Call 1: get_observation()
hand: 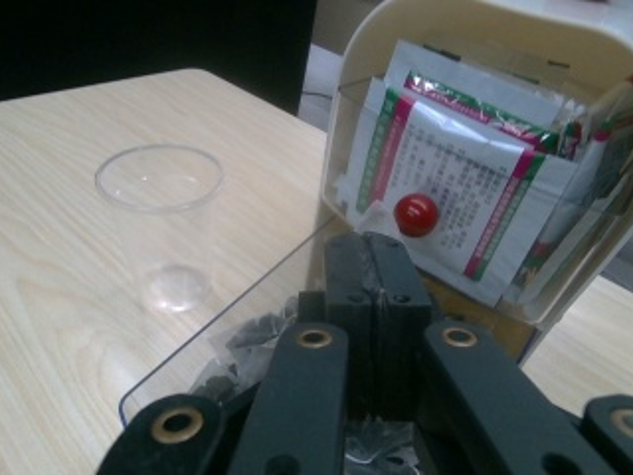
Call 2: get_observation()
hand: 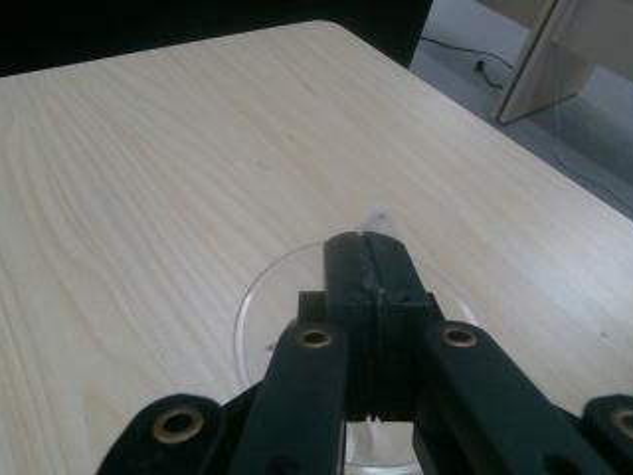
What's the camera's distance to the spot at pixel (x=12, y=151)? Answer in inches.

11.0 inches

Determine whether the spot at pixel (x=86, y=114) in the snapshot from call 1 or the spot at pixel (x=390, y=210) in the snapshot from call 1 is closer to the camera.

the spot at pixel (x=390, y=210) in the snapshot from call 1

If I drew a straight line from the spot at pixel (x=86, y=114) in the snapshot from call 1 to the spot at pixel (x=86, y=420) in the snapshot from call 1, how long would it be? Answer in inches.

14.4 inches

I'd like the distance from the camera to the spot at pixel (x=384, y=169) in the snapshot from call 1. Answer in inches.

7.1 inches

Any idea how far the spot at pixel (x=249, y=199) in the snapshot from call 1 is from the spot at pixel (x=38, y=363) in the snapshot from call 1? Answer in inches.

8.3 inches

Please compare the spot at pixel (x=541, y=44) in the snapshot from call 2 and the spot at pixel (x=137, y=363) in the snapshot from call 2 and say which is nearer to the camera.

the spot at pixel (x=137, y=363) in the snapshot from call 2

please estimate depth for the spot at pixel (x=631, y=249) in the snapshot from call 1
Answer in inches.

64.2 inches

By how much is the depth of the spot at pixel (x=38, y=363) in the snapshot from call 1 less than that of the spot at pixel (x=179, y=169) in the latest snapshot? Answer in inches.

1.6 inches

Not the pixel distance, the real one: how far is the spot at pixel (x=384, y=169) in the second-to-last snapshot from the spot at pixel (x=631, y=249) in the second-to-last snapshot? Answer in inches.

73.8 inches

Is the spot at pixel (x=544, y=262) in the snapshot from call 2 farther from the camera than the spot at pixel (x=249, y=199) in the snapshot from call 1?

no

